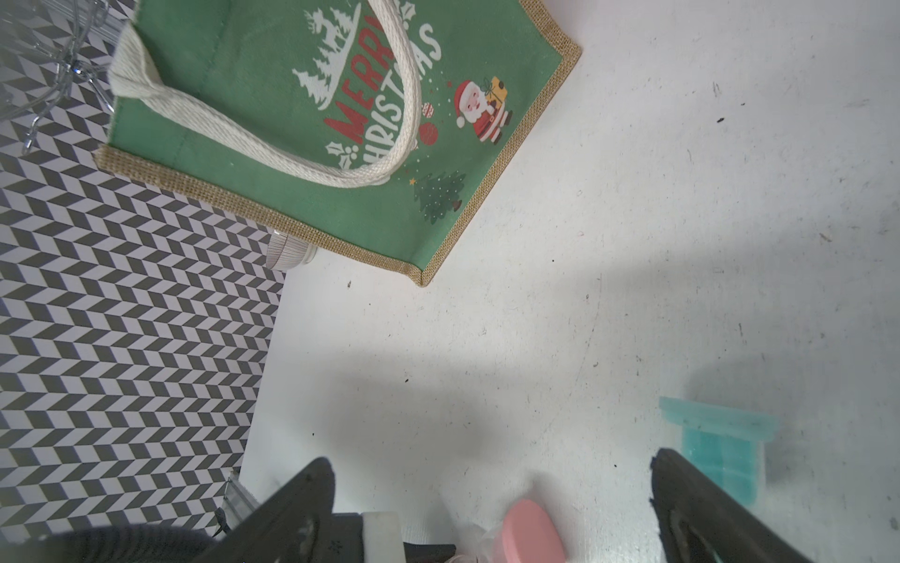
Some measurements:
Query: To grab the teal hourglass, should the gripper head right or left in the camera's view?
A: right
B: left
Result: A
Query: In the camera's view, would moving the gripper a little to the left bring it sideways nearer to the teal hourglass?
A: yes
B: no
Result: B
